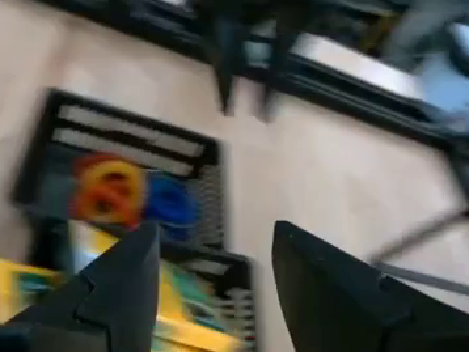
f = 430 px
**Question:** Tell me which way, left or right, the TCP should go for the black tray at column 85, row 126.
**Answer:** Left.

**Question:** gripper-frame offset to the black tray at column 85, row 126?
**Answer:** Left: 84 millimetres, down: 37 millimetres, forward: 247 millimetres.

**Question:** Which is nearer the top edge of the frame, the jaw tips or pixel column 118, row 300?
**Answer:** The jaw tips.

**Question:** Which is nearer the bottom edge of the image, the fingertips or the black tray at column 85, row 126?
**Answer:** The fingertips.

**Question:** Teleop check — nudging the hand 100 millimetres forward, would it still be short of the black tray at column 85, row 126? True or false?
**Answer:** True.

